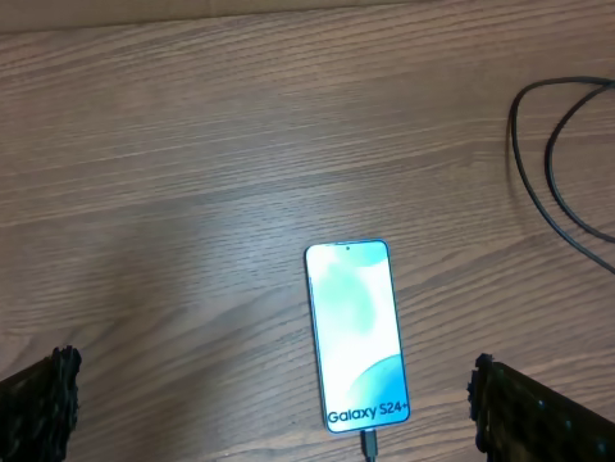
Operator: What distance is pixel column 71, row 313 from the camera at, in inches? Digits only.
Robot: 12.5
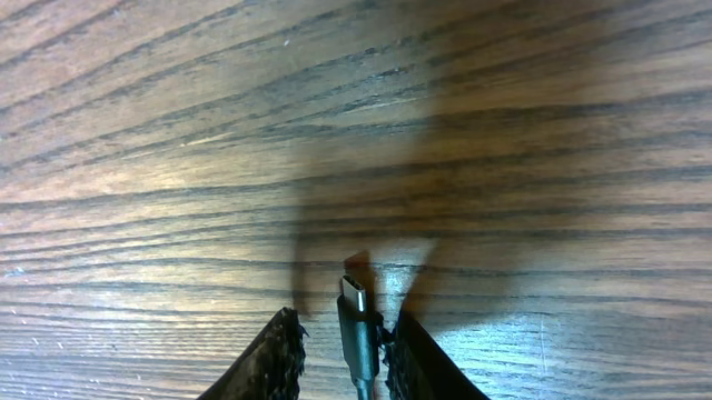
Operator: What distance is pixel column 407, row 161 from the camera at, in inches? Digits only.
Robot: 3.0
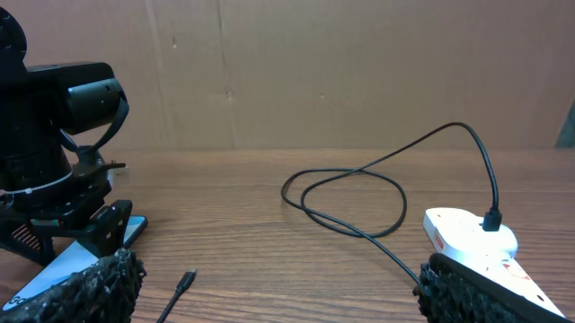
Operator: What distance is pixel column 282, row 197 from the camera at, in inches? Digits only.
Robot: 17.7
